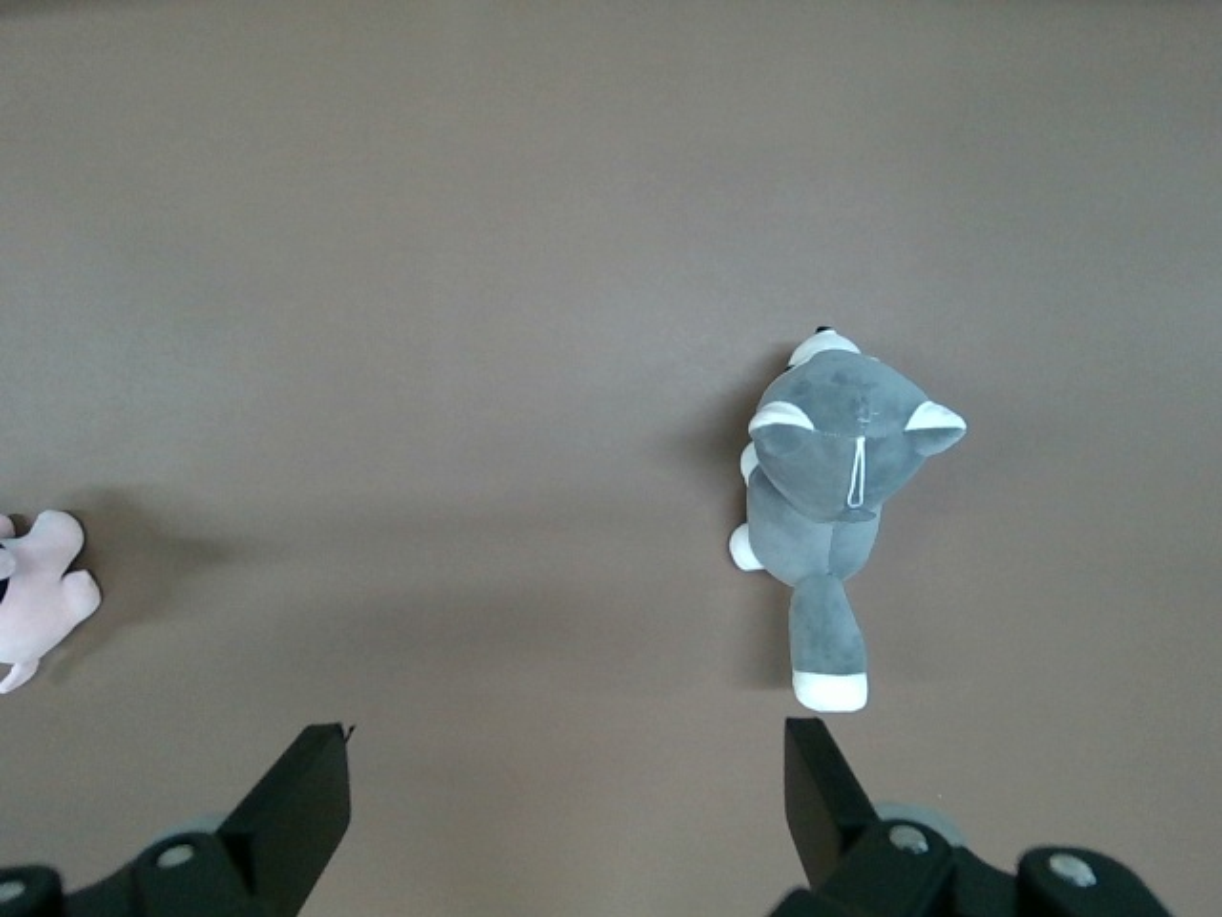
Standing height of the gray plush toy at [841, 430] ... 15.2cm
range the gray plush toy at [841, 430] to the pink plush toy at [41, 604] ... 62.1cm
